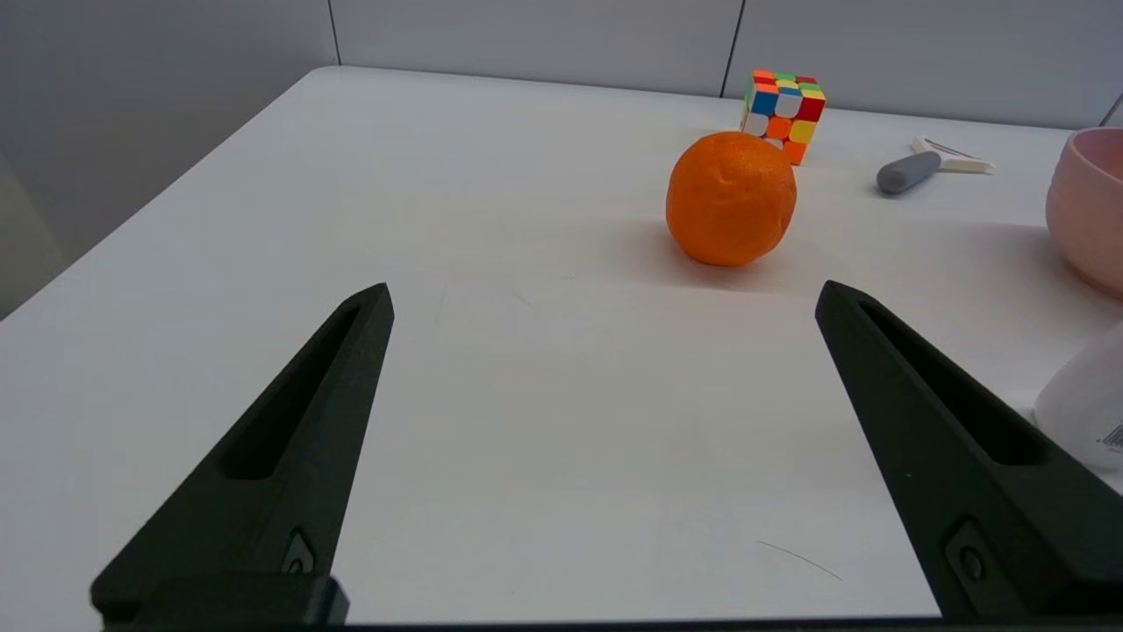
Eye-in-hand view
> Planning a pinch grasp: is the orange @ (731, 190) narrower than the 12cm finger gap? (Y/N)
Y.
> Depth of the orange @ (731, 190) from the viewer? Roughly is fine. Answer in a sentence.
The camera is separated from the orange @ (731, 190) by 31cm.
